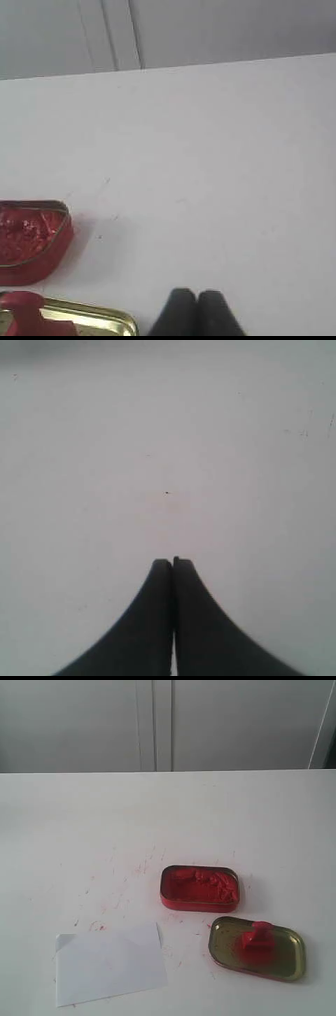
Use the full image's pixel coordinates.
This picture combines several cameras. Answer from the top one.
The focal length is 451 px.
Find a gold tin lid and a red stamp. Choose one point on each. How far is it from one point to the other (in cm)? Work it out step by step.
Gold tin lid: at (102, 323), depth: about 30.4 cm
Red stamp: at (33, 332), depth: about 29.1 cm
Difference across the image: about 4.1 cm
Depth difference = 30.4 - 29.1 = 1.3 cm
Straight-line distance = sqrt(difference across the image^2 + depth difference^2) = sqrt(4.1^2 + 1.3^2) = 4.3 cm
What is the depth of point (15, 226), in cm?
38.3
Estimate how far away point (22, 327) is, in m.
0.286
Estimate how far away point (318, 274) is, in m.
0.320
